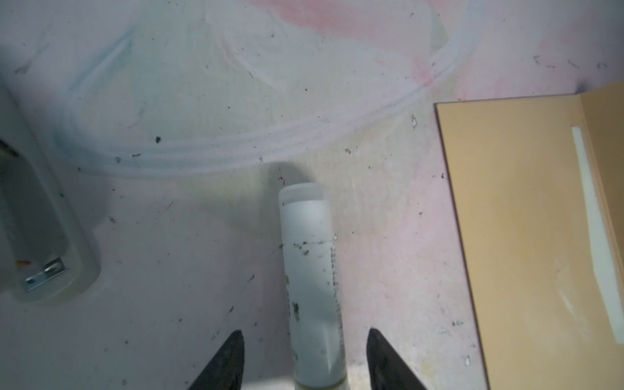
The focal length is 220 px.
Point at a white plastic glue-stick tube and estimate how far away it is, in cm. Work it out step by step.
Position in the image: (312, 287)
Endpoints: (286, 288), (337, 284)
Apparent size = sqrt((337 - 286)^2 + (288 - 284)^2) = 51 px
True size: about 2.3 cm
Distance from the camera = focal length * true size / apparent size = 220 * 2.3 / 51 = 9.9 cm
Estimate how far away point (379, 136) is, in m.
0.134
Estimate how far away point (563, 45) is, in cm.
15.9
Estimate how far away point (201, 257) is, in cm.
11.5
